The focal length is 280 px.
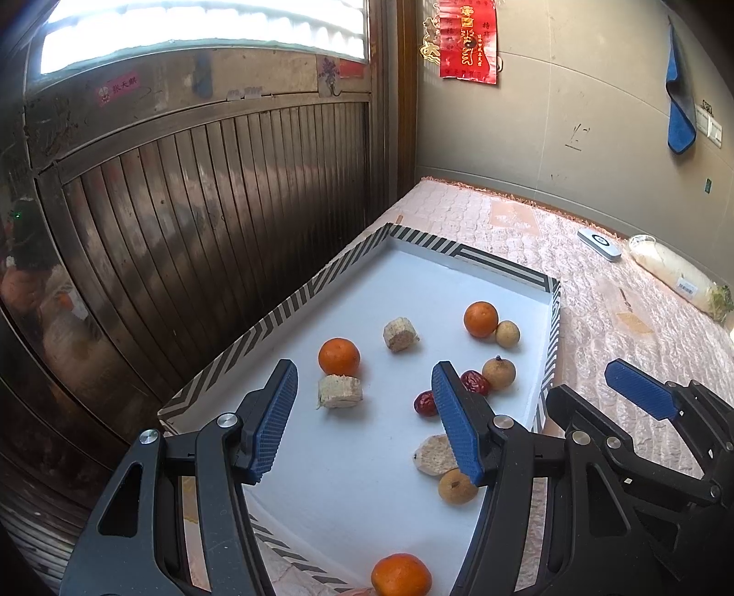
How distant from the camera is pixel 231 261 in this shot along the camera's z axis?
34.1 centimetres

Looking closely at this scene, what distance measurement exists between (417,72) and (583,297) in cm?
72.5

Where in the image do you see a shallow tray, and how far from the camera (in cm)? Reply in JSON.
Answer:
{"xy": [467, 256], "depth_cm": 31.1}

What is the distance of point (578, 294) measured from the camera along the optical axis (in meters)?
0.297

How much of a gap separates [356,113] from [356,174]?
142 millimetres

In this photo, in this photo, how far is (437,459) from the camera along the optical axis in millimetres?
150

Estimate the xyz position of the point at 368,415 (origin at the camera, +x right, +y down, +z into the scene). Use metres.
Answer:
(0.004, 0.084, 0.195)

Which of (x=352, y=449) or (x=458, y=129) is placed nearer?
(x=352, y=449)

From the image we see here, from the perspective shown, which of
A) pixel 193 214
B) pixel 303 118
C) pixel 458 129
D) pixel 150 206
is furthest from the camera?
pixel 458 129

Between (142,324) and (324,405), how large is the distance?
21.5 cm

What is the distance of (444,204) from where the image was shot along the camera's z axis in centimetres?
50.2

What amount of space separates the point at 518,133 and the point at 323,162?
0.556 m

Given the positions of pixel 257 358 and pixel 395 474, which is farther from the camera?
pixel 257 358

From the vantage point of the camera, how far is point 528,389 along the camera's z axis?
201mm

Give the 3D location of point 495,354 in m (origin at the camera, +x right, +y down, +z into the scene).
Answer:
(0.119, 0.049, 0.231)

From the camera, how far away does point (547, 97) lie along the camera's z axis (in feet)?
1.592

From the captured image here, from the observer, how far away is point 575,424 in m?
0.084

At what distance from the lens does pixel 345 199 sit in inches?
22.91
